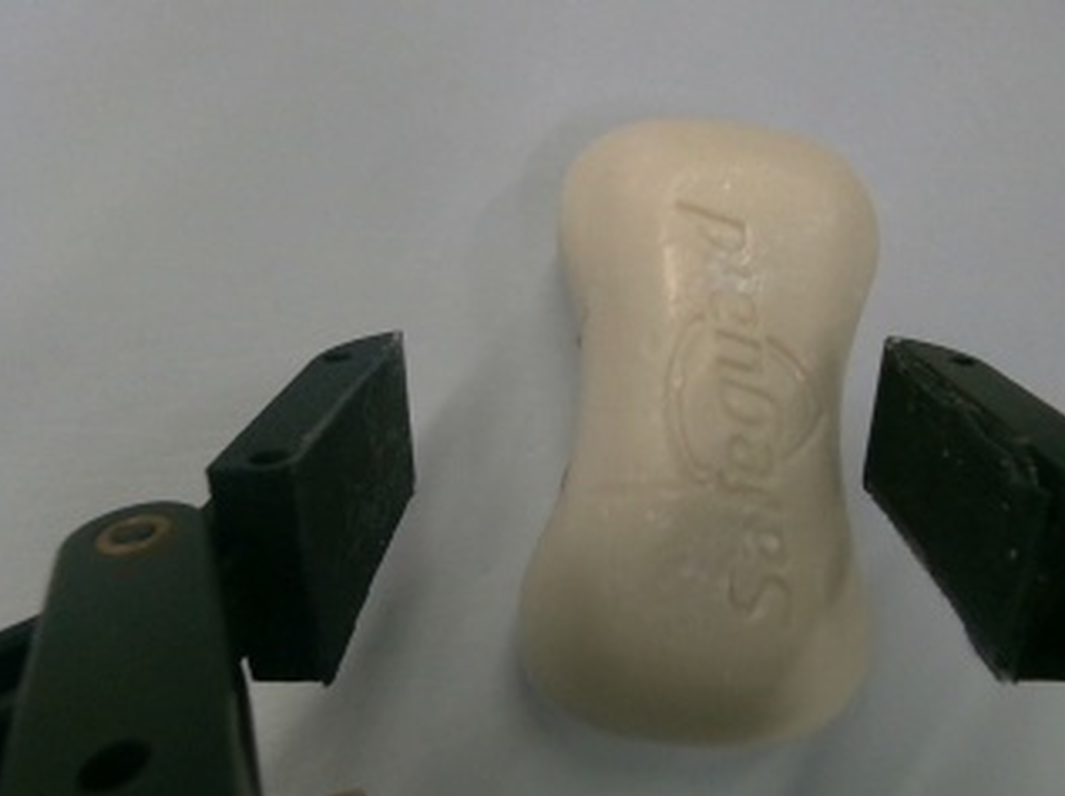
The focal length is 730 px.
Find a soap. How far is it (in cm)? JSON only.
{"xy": [690, 596], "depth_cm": 9.4}
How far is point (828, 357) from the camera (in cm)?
10.4
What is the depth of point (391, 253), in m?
0.129
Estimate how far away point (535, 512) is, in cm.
12.5
